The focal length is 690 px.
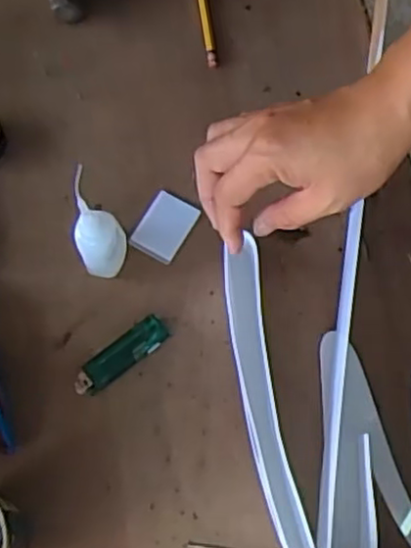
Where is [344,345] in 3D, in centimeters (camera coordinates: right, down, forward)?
(10.8, 5.5, 52.9)

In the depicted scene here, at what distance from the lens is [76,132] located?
0.606 metres

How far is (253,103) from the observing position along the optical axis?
0.609 meters

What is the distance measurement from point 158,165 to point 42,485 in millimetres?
273

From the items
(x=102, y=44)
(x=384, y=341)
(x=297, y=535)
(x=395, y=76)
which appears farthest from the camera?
(x=102, y=44)

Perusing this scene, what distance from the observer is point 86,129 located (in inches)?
23.89

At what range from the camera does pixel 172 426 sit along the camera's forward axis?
527mm

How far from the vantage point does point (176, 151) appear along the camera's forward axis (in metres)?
0.595

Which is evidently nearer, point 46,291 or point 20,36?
point 46,291

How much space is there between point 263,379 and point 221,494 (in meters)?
0.090

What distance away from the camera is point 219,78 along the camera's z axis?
2.017 feet

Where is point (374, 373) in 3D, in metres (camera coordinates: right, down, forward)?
(0.132, 0.078, 0.530)

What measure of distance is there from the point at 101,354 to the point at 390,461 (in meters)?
0.234

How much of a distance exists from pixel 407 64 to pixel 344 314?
205 mm

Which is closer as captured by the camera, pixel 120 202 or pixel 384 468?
pixel 384 468

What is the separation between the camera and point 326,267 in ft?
1.848

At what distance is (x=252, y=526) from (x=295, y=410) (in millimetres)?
90

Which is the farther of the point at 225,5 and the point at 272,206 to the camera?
the point at 225,5

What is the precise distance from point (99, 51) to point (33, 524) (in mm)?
397

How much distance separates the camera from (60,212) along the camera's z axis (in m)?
0.588

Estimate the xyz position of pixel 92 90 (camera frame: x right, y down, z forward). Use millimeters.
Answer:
(-98, -160, 616)

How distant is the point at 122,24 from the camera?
627 mm

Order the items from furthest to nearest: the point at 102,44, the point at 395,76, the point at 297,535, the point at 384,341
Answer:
the point at 102,44
the point at 384,341
the point at 297,535
the point at 395,76
